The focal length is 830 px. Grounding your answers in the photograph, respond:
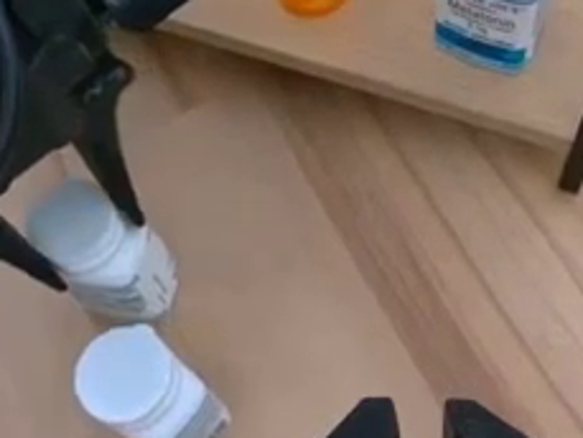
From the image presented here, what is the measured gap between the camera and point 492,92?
40.0cm

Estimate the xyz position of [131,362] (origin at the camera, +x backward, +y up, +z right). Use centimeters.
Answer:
(-32.7, -5.7, -6.3)

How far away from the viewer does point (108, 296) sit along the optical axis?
368 mm

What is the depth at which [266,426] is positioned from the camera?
15.43 inches

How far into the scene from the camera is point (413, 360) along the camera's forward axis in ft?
1.294

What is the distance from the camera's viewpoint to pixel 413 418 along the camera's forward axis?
382 mm

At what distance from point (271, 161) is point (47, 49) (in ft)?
0.669

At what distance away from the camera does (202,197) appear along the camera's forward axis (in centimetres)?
44.9

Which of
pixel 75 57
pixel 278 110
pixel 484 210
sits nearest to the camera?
pixel 75 57

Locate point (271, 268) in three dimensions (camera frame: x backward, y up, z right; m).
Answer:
(-0.426, -0.026, -0.010)

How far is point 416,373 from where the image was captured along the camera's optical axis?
0.392 meters

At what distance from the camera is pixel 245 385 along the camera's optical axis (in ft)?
1.319

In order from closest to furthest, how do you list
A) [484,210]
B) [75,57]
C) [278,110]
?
1. [75,57]
2. [484,210]
3. [278,110]

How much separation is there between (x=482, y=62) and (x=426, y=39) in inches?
1.28

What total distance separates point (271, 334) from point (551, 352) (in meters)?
0.137

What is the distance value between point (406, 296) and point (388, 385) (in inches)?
1.81

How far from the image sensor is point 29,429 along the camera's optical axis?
0.409 metres

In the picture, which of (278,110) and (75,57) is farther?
(278,110)

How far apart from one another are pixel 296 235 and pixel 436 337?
90 mm

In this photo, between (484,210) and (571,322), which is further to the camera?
(484,210)

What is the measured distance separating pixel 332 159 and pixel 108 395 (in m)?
0.185

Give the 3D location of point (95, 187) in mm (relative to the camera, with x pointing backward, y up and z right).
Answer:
(-365, 13, -84)

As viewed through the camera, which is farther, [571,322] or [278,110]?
[278,110]
